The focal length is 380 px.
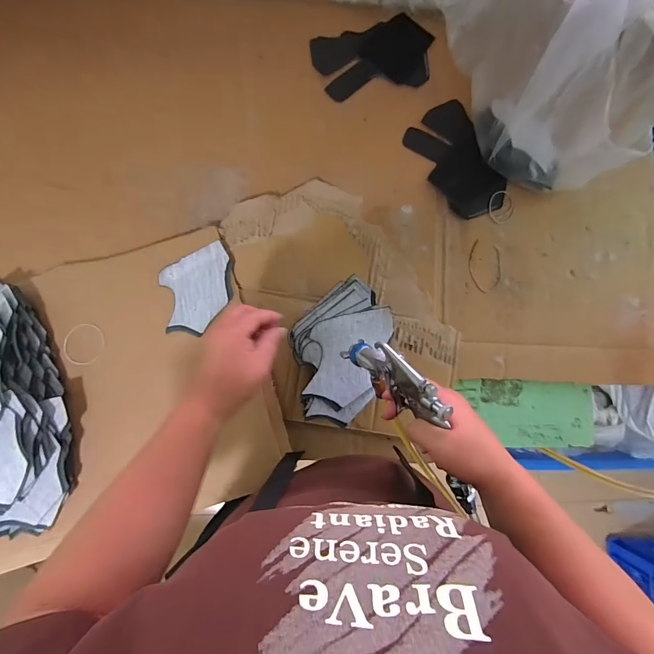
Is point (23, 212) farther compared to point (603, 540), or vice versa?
point (603, 540)

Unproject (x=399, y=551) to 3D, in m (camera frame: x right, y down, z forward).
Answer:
(0.046, 0.141, 0.236)

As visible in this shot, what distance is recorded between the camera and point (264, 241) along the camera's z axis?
566mm

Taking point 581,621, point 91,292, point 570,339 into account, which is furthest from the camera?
point 570,339

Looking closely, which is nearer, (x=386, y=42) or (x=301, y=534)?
(x=301, y=534)

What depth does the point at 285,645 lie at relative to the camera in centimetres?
18.8

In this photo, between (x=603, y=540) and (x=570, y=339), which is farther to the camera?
(x=603, y=540)

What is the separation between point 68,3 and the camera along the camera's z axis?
0.63 m

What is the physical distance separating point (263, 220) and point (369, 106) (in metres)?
0.26

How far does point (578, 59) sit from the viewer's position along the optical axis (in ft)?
1.56

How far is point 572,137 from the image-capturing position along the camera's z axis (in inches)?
21.62

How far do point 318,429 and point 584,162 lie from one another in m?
0.57

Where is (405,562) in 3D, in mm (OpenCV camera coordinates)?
(48, 144, 230)

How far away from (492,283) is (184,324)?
18.66 inches

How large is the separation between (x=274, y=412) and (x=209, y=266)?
231mm

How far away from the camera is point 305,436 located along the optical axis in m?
0.56

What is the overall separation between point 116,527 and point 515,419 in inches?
21.59

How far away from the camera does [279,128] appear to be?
1.976ft

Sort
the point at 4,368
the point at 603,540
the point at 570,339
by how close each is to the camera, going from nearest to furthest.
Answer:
the point at 4,368 → the point at 570,339 → the point at 603,540

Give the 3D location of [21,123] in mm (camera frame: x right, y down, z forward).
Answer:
(-459, -306, 567)

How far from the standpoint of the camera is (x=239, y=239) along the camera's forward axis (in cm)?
56.4

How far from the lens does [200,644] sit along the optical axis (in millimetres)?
190

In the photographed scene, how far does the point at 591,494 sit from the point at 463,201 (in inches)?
53.18
